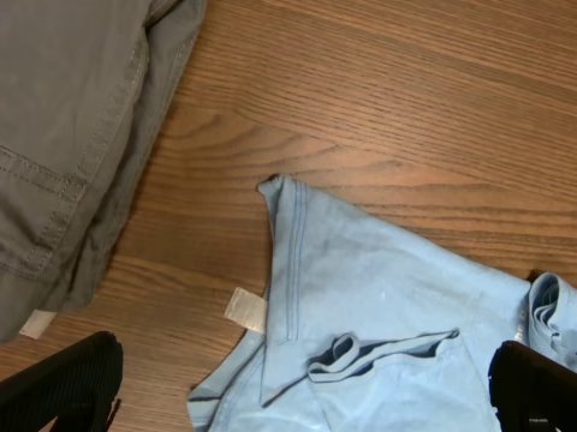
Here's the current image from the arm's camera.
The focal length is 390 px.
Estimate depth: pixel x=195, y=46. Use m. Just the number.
0.293

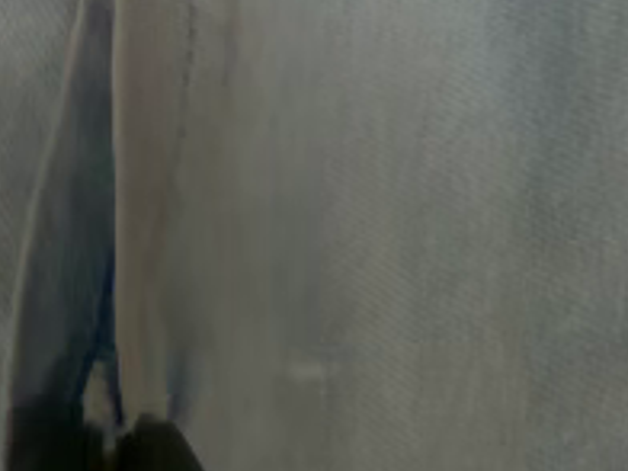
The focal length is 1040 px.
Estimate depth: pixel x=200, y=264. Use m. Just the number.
0.113

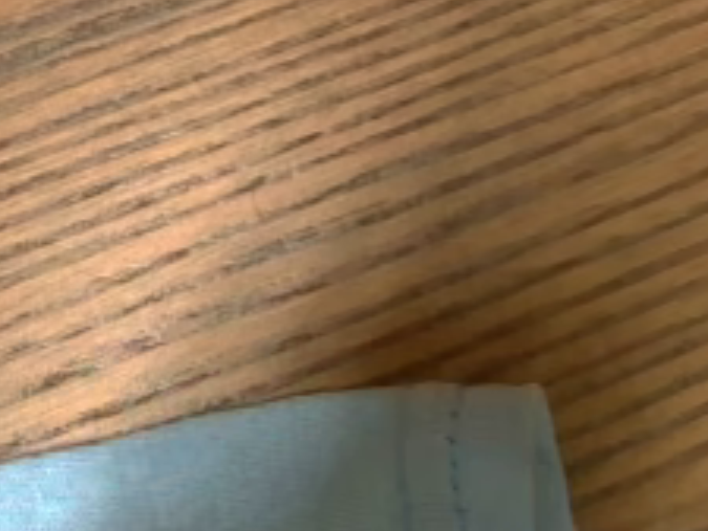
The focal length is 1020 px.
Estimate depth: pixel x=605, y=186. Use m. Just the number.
0.126

